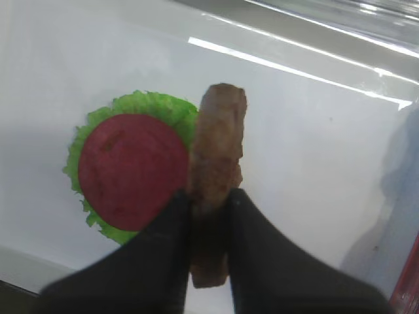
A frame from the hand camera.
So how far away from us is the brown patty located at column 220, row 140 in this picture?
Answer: Roughly 10.8cm from the viewpoint.
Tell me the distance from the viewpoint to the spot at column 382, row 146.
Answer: That's 24.1cm.
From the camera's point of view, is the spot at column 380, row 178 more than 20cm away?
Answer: yes
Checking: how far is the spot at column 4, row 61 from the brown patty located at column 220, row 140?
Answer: 22.6cm or so.
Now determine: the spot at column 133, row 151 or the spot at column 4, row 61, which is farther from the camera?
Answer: My answer is the spot at column 4, row 61.
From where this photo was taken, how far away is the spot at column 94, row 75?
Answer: Roughly 24.8cm.
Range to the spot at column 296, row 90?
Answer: I'd estimate 24.1cm.
